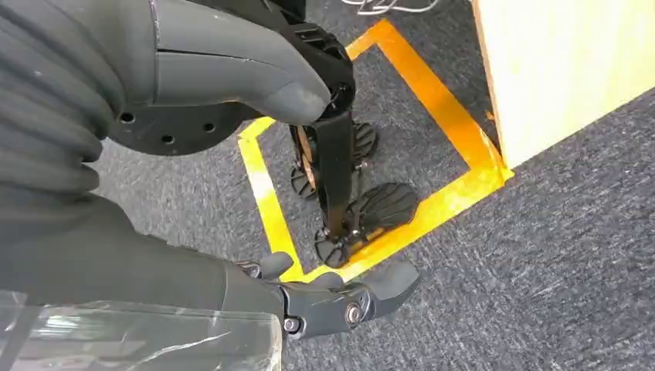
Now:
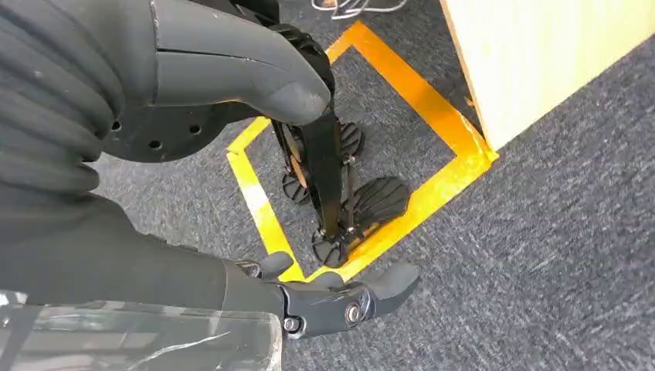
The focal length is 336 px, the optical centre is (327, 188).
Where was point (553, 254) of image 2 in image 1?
[558, 282]
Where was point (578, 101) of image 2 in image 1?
[603, 127]
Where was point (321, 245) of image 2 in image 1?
[324, 244]
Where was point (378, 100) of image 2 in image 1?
[396, 102]
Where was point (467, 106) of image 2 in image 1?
[487, 119]
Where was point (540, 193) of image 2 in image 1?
[552, 218]
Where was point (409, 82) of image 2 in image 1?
[430, 88]
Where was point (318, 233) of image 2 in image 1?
[322, 232]
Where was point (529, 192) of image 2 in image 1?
[541, 215]
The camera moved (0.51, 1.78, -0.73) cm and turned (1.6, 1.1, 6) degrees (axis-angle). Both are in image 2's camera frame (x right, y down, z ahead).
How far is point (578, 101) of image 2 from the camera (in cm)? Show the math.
Same point in image 1: (603, 127)
Lens distortion: small
Without the rotation = (603, 127) rotated by (-1.6, -1.1, -6) degrees = (584, 110)
Parallax in y = 110 − 101 = 9 px, too small to triangulate
Estimated depth ≈ 58.5 cm
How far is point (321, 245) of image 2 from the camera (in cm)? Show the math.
Same point in image 1: (324, 244)
Lens distortion: small
Without the rotation = (324, 244) rotated by (-1.6, -1.1, -6) degrees = (324, 254)
Parallax in y = 254 − 245 = 9 px, too small to triangulate
Estimated depth ≈ 72.5 cm
